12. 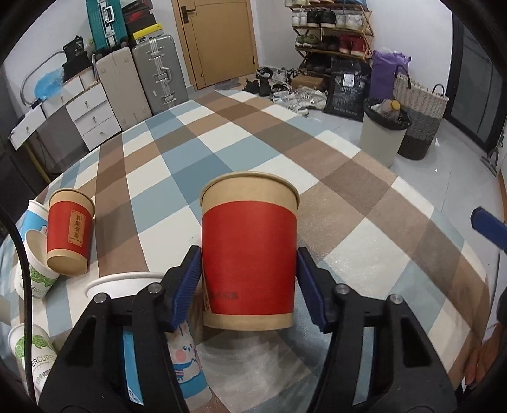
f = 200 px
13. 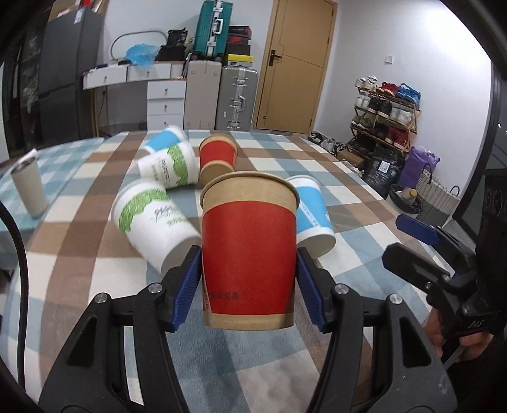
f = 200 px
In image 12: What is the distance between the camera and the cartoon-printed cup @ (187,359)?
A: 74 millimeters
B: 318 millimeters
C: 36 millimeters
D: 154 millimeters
A
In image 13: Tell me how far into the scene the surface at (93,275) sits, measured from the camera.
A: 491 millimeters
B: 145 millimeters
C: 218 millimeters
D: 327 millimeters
B
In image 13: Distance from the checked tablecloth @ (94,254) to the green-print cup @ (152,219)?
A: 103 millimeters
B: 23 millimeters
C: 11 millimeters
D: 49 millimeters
A
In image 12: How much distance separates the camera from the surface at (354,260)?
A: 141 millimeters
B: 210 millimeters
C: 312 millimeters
A
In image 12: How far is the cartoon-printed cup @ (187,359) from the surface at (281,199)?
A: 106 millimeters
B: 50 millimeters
A
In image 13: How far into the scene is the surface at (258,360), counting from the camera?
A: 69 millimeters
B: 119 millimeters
B
